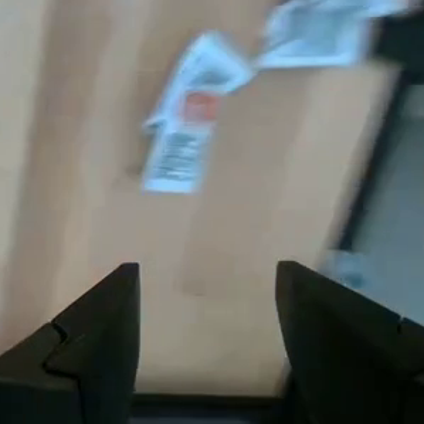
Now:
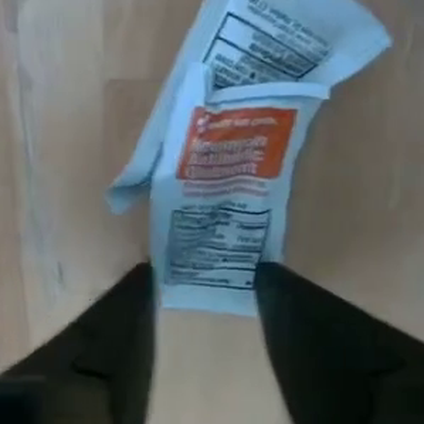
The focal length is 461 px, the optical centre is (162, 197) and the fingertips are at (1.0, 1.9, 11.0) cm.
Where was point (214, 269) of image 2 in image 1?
[174, 170]
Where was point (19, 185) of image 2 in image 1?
[83, 119]
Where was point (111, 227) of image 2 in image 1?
[132, 143]
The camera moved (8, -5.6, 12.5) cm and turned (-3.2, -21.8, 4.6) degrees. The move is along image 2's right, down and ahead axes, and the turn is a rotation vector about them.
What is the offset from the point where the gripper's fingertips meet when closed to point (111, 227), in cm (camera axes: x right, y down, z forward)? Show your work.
Same point in image 1: (132, 143)
Lens distortion: small
Without the rotation = (132, 143) rotated by (3.2, 21.8, -4.6) degrees = (307, 109)
Disparity in x = 307 - 111 = 196 px
Pixels from centre = 307 - 162 = 145 px
Depth = (focal length * move right - pixels from centre * move ahead) / disparity = (461 * 8 - 145 * 12.5) / 196 = (3688 - 1812.5) / 196 = 1875.5 / 196 = 9.6 cm
Right of the camera = (x - centre x) * depth / focal length = (111 - 162) * 9.6 / 461 = -1.1 cm
Down from the camera = (y - centre y) * depth / focal length = (227 - 197) * 9.6 / 461 = 0.6 cm
Offset = (right, down, depth) - fingertips = (-1.1, 0.6, 9.6) - (1.0, 1.9, 11.0) = (-2.1, -1.3, -1.4) cm
Would closing now pinch that exact spot? maybe
